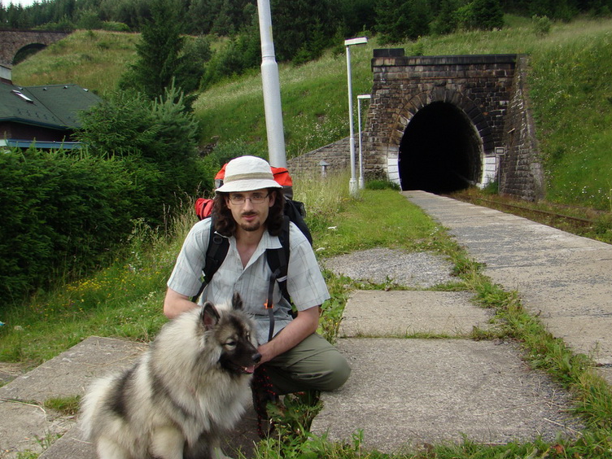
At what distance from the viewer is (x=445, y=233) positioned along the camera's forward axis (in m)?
9.03

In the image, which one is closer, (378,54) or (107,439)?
(107,439)

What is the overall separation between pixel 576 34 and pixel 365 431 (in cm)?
2866

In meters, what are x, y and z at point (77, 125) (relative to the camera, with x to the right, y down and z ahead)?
(-11.95, -5.42, 26.07)

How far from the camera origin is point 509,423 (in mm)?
2646

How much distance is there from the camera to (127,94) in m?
12.6

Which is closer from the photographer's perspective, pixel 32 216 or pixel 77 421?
pixel 77 421

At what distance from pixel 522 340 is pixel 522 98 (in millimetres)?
21408

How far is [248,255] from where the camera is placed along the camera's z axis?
10.9ft

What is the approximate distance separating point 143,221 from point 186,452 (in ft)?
26.9

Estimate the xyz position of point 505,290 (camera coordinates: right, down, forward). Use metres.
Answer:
(2.01, 0.62, 5.00)

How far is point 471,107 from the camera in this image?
80.1ft

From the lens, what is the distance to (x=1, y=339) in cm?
556

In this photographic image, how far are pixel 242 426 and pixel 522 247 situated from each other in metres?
5.54

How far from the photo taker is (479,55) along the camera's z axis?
24096mm

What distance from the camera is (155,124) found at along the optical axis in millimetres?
12087

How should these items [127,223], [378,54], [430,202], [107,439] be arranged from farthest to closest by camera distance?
[378,54]
[430,202]
[127,223]
[107,439]

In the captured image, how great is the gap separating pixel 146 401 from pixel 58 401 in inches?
54.9

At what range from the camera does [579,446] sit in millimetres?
2343

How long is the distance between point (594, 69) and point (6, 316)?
2181cm

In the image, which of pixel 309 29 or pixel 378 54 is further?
pixel 309 29

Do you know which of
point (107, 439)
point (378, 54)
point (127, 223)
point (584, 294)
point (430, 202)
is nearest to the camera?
point (107, 439)

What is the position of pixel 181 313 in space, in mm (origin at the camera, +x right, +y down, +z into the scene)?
(-721, 489, 2859)
